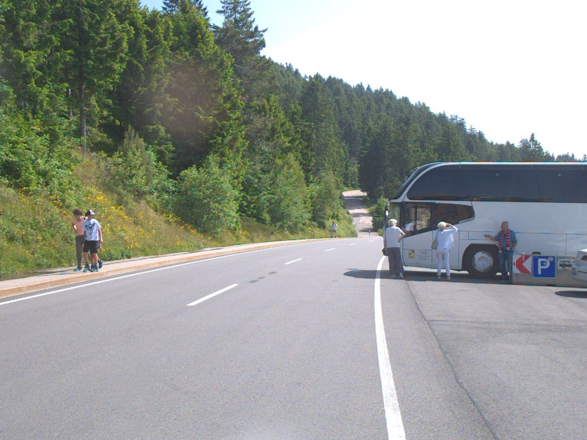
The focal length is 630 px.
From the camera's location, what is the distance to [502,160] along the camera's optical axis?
19259mm

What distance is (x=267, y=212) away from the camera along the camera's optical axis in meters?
58.5

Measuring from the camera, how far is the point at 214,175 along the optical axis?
38.7 m

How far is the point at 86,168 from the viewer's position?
108 ft

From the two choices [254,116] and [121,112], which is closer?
[121,112]

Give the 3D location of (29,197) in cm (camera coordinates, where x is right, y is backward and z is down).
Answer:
(-943, -2252, -78)

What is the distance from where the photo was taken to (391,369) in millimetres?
6780

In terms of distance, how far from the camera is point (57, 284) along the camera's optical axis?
47.1 feet

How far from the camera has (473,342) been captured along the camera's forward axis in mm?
8400

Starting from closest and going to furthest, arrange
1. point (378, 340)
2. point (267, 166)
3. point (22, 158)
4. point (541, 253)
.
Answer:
point (378, 340) < point (541, 253) < point (22, 158) < point (267, 166)

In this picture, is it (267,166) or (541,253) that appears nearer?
(541,253)

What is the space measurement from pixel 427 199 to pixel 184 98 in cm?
2983

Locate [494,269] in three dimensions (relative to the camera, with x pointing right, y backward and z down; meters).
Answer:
(5.72, -18.12, 1.34)

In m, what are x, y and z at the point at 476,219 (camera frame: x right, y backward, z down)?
(5.50, -19.12, -0.01)

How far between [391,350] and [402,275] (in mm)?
11052

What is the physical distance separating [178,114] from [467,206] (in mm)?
32138

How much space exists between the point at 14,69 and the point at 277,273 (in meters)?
13.6

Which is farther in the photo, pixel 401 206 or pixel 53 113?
pixel 53 113

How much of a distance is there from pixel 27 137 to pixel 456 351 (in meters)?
19.0

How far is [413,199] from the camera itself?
64.3 feet

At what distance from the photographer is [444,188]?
1930 centimetres

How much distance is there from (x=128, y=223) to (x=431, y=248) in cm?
1338

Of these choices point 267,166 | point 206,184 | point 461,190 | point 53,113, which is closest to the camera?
point 461,190
